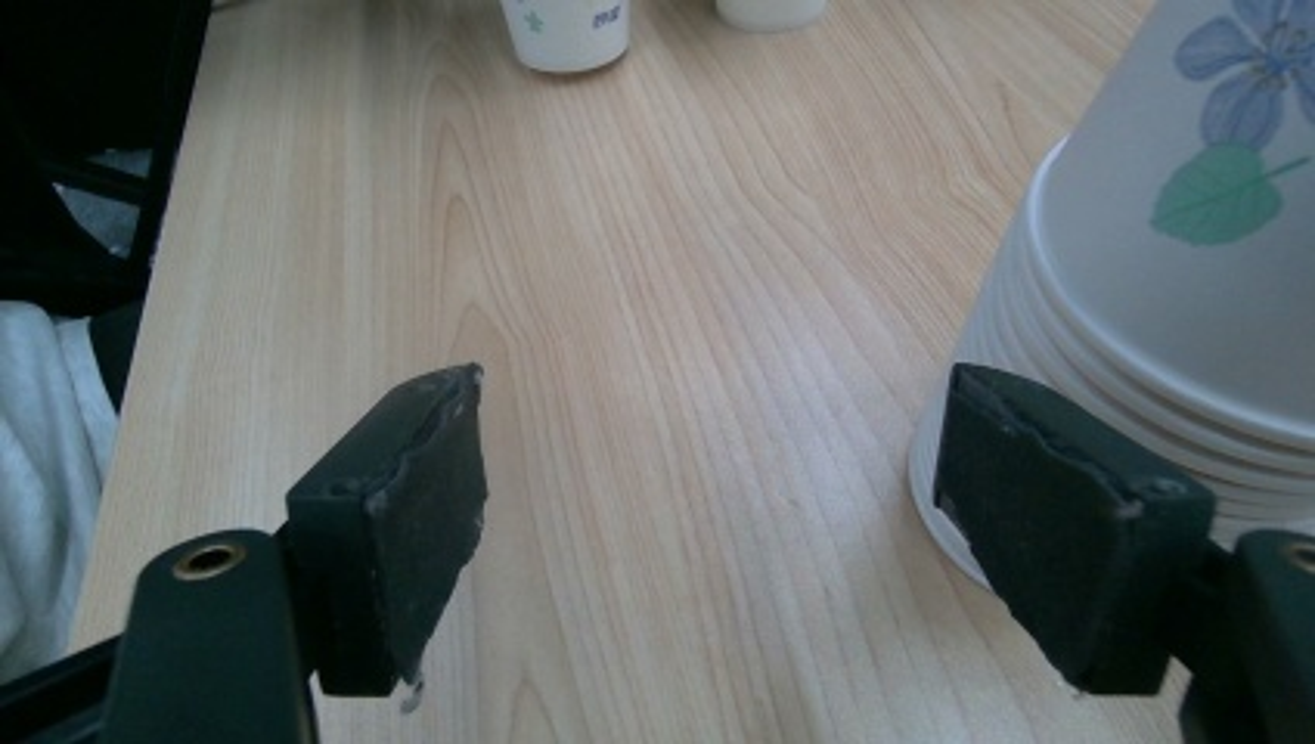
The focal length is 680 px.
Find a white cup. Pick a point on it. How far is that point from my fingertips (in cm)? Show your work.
Where the fingertips would meet: at (709, 410), depth ≈ 11.2 cm
White cup: at (569, 32), depth ≈ 28.6 cm
Ahead = object depth − fingertip depth = 28.6 − 11.2 = 17.4 cm
Right of the fingertips ≈ -4.6 cm
Down from the fingertips ≈ -15.1 cm
Total distance = √(ahead² + right² + down²) = √(17.4² + (-4.6)² + (-15.1)²) = 23.5 cm
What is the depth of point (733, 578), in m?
0.178
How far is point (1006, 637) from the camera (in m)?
0.163
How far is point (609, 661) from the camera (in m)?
0.170
